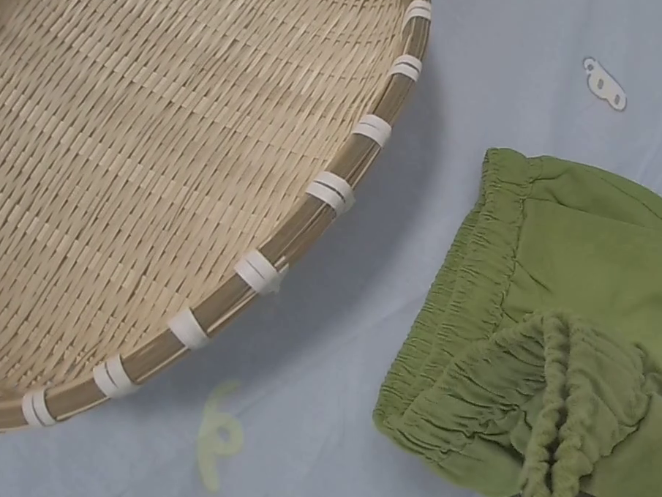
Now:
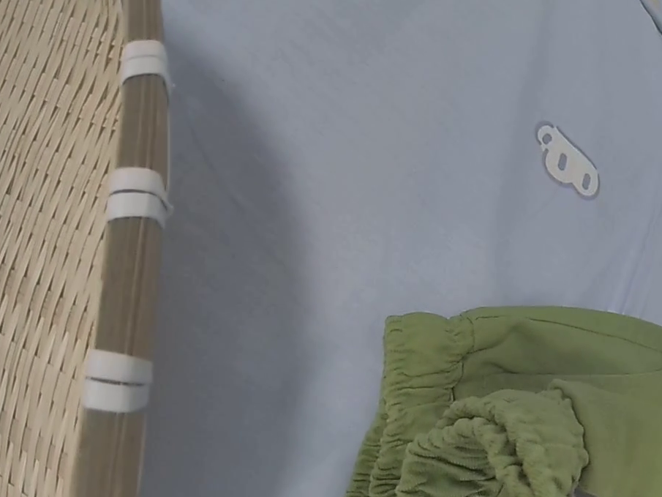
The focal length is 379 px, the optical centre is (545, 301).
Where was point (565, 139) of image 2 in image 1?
[603, 70]
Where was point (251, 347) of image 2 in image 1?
[405, 142]
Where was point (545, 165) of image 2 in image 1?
[588, 84]
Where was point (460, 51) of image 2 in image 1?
[535, 2]
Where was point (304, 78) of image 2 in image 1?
[441, 4]
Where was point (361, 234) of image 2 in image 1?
[474, 97]
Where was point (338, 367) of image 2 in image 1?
[455, 166]
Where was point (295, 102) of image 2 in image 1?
[436, 17]
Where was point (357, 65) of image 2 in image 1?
[472, 2]
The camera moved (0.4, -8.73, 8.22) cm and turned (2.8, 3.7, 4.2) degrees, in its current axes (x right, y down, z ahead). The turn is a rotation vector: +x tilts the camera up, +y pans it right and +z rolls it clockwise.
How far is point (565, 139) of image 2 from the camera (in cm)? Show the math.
Same point in image 1: (603, 70)
Lens distortion: too large to triangulate
Estimated depth: about 22.1 cm
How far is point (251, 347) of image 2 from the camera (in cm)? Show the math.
Same point in image 1: (405, 142)
Lens distortion: too large to triangulate
Estimated depth: about 10.8 cm
